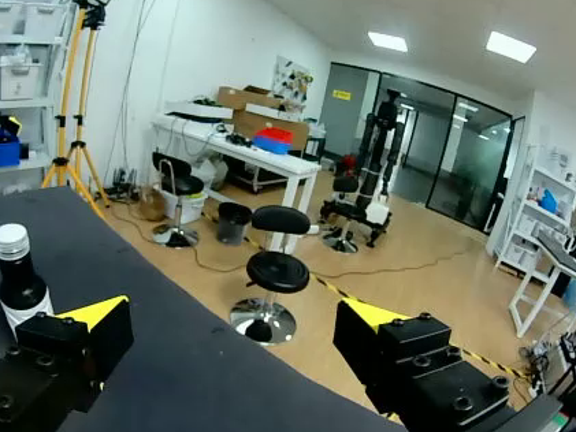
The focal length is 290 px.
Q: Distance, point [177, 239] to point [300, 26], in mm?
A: About 3801 mm apart.
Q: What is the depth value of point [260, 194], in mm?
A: Roughly 3360 mm from the viewpoint.
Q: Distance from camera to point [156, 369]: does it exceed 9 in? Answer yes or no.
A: Yes.
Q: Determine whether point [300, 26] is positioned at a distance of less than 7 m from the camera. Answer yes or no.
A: Yes.
